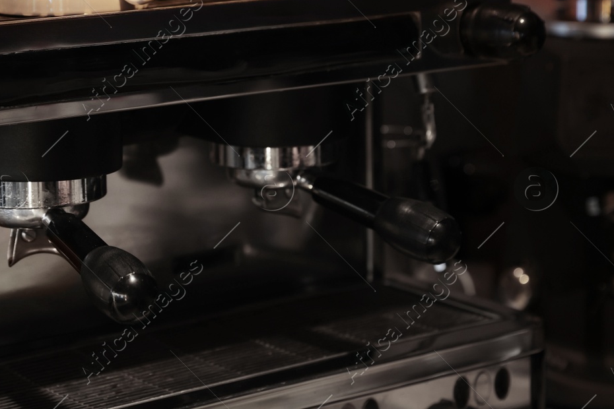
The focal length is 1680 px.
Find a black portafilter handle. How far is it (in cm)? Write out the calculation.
Location: (391, 217)
Edge pixels: (298, 179), (457, 247)
Size in the image = √((457 - 298)² + (247 - 179)²) = 173 px
Physical size ≈ 10.5 cm
Distance = focal length × physical size / size in the image = 1680 × 10.5 / 173 = 102.0 cm
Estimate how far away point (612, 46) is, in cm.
135.8
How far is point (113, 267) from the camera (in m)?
0.916
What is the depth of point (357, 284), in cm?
123.0
